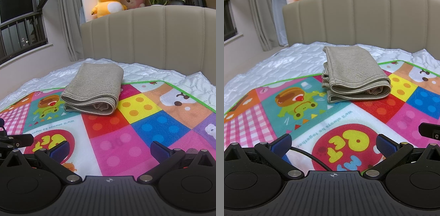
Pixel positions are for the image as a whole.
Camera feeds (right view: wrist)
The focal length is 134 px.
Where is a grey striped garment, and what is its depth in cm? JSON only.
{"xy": [355, 75], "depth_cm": 31.7}
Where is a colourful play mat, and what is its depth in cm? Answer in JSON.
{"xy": [315, 124], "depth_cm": 27.5}
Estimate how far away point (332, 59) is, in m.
0.337
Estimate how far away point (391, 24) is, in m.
0.496
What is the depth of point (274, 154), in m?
0.075
